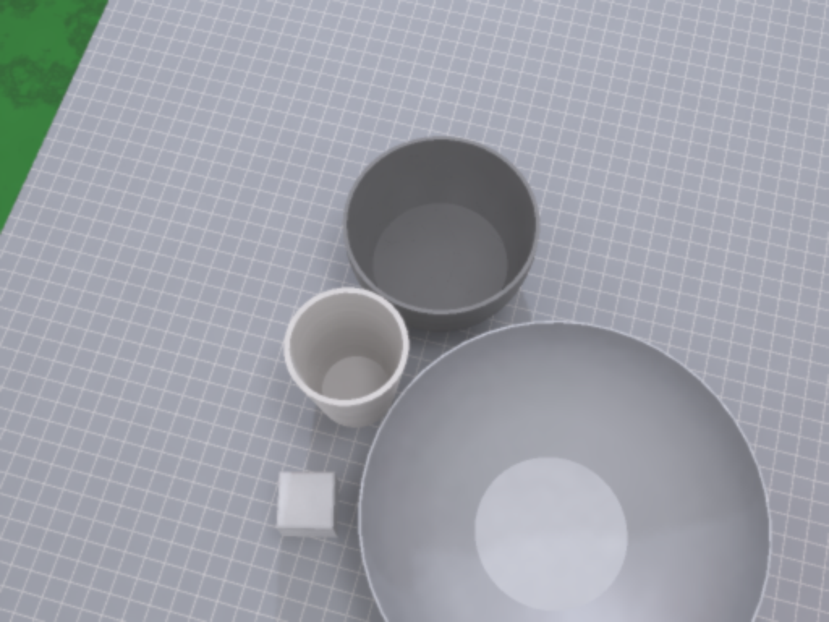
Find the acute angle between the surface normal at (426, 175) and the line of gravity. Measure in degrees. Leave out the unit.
76
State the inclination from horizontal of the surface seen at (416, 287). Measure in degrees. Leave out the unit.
0
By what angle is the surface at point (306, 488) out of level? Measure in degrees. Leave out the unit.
0
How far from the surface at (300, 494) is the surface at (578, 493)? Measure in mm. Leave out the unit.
162
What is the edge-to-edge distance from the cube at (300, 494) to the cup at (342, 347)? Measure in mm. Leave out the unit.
31
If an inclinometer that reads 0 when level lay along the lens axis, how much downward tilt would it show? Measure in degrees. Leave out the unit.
69
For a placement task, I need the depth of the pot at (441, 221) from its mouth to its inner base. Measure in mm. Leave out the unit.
59
